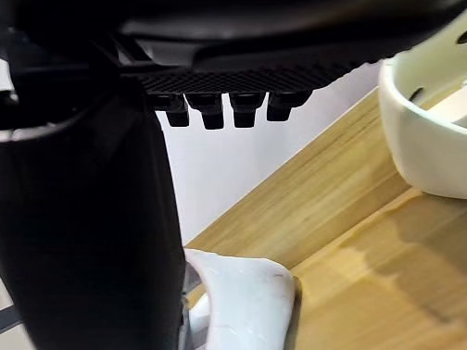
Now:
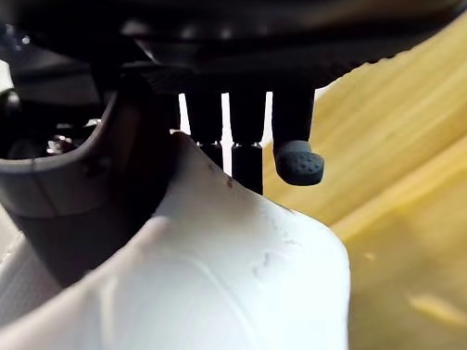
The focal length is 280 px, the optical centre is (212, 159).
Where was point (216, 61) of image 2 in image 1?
on the gripper
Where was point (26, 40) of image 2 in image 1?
on the gripper
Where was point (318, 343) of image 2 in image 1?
out of view
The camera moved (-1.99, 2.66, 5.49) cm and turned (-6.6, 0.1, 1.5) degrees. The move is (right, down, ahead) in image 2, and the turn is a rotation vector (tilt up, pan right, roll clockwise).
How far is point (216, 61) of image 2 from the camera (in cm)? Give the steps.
Same point in image 1: it moves with the camera, so can't triangulate
Depth by eye ≈ 6.1 cm
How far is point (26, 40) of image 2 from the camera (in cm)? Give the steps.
Same point in image 1: it moves with the camera, so can't triangulate
Depth by eye ≈ 5.1 cm
